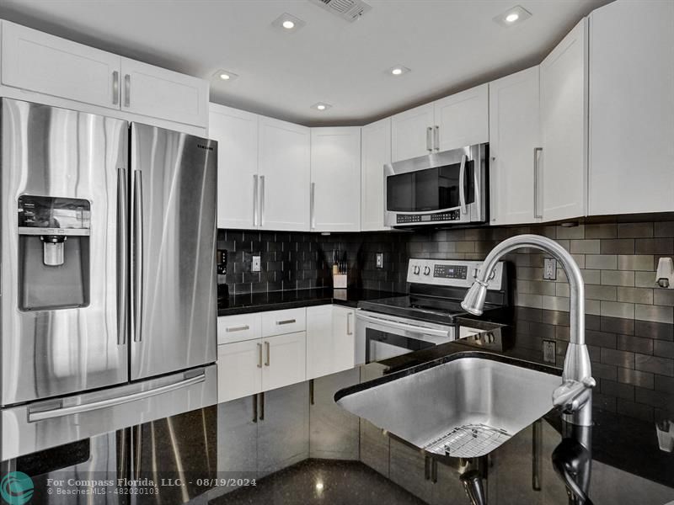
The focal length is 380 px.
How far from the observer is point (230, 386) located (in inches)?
96.5

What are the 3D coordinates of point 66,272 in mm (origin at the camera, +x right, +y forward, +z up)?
(-1192, 1671, -87)

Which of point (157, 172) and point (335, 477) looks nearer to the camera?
point (335, 477)

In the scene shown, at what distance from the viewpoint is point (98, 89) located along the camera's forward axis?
1.94m

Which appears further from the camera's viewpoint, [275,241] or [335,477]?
[275,241]

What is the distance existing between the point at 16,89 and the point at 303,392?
1.92m

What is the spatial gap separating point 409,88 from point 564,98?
44.0 inches

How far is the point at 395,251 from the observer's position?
330 centimetres

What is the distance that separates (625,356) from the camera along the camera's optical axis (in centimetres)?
134

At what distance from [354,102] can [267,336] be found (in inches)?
73.9

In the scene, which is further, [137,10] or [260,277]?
[260,277]

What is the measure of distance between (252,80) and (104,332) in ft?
5.88

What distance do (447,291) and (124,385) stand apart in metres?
2.11

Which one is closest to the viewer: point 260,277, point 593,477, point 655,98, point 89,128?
point 593,477

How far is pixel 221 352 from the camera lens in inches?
95.3

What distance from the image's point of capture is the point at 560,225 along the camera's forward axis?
88.8 inches

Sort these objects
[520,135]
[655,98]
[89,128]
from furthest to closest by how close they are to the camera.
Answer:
1. [520,135]
2. [89,128]
3. [655,98]

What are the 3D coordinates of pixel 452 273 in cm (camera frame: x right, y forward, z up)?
(84, 276, -15)

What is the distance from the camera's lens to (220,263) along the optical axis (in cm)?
286

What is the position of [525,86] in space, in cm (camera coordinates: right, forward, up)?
(107, 215, 95)

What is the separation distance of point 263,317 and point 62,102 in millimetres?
1645

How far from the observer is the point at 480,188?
233 centimetres

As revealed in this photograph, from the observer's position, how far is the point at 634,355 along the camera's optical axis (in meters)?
1.36
